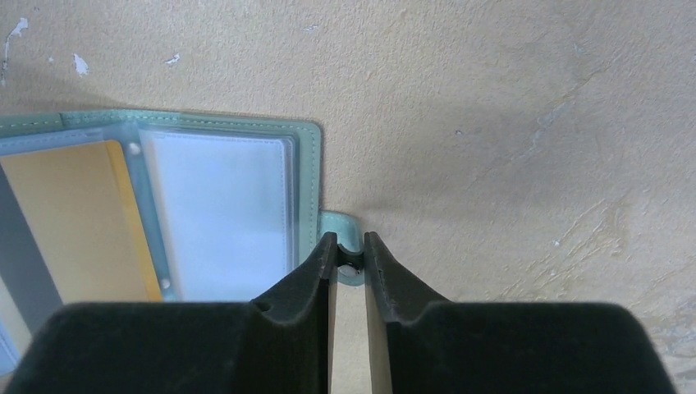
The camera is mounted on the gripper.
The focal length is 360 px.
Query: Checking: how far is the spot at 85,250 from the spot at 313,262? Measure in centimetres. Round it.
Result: 13 cm
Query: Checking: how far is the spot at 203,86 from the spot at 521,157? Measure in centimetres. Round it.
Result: 14 cm
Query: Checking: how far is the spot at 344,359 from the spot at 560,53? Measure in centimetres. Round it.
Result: 19 cm
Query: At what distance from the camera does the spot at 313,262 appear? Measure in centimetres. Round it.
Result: 11 cm
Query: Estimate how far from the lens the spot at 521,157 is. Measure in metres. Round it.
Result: 0.15 m
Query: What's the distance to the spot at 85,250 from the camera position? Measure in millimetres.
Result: 167 mm
